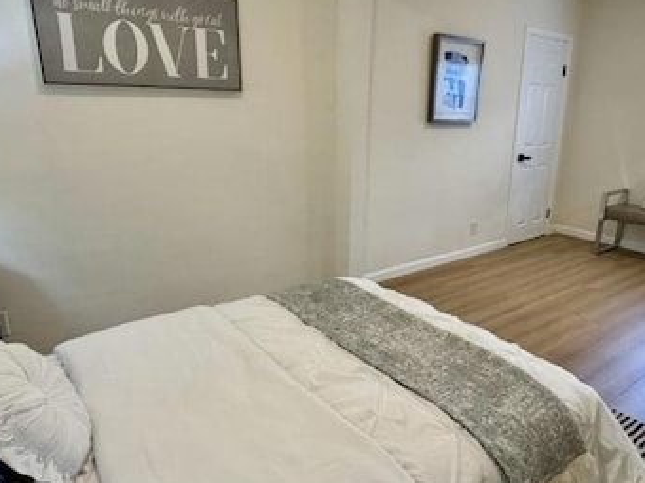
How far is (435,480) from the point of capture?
1.03 m

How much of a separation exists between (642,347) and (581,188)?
2.57 m

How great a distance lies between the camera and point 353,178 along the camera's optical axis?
126 inches

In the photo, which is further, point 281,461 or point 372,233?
point 372,233

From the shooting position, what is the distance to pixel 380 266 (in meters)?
3.75

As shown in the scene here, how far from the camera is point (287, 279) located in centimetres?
332

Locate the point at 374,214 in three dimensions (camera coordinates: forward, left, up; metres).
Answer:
(3.60, -0.42, 0.20)

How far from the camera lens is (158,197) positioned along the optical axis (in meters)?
2.76

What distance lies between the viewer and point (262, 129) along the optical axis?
2.96 meters

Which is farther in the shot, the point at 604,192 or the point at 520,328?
the point at 604,192

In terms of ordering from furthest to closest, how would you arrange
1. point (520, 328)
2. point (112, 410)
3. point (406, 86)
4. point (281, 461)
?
point (406, 86) > point (520, 328) > point (112, 410) > point (281, 461)

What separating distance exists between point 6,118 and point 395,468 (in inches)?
88.8

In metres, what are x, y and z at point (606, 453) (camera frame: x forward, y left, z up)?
(1.32, -0.82, -0.61)

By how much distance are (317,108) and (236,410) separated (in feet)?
7.42

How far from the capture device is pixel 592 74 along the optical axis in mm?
4536

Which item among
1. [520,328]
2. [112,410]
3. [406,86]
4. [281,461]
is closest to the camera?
[281,461]

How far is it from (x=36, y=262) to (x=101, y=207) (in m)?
0.38

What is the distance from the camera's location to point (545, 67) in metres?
4.35

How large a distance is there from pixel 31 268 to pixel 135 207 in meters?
0.54

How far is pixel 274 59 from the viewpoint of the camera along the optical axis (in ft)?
9.44

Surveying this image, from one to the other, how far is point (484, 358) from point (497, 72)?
3.32m

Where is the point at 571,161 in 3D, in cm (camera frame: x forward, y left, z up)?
(484, -267, 85)
